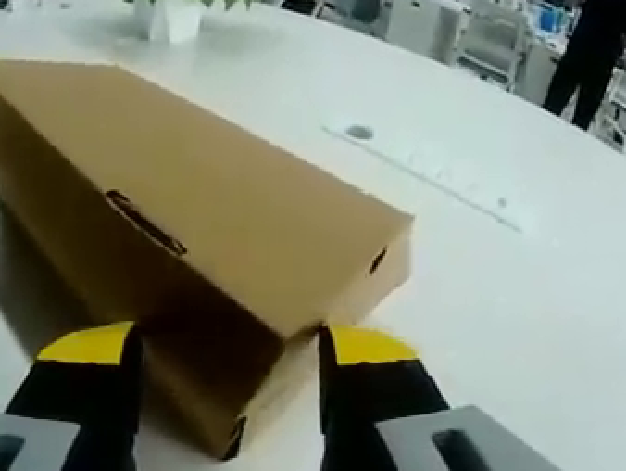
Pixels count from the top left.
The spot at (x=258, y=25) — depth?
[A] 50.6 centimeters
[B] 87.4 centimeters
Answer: B
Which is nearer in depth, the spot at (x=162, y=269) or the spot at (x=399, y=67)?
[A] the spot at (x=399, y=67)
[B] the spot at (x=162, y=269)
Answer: B
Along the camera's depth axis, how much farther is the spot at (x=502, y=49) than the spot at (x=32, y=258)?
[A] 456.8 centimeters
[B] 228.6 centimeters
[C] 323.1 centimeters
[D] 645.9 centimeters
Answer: B
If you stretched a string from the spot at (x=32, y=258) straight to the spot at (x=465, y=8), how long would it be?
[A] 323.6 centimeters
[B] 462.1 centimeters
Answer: A
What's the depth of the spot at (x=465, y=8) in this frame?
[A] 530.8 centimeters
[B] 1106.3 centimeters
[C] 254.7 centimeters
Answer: C
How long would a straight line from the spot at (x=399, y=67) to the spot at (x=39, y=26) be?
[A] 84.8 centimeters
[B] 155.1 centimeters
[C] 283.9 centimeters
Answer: A
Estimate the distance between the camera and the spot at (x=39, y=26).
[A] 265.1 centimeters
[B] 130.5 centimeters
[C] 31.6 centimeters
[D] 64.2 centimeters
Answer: D
